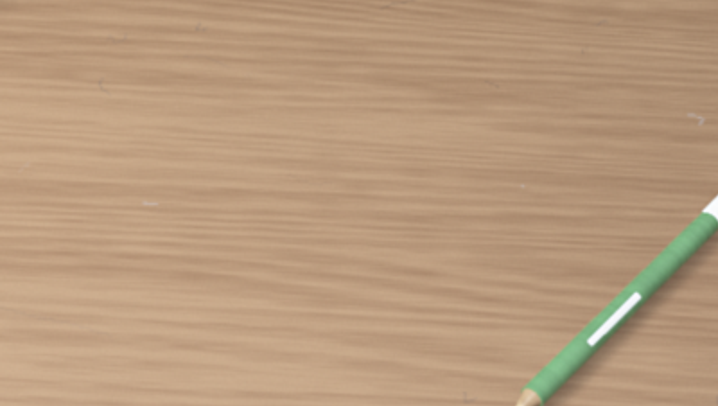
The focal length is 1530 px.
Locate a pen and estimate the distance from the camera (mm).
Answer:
(625, 306), 453 mm

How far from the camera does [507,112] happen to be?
0.509m

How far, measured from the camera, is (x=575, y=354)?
0.441 metres

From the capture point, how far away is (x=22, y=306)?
443 mm

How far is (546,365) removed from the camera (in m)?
0.440

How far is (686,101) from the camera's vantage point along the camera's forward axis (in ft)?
1.701

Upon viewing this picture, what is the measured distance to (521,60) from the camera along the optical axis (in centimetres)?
52.5
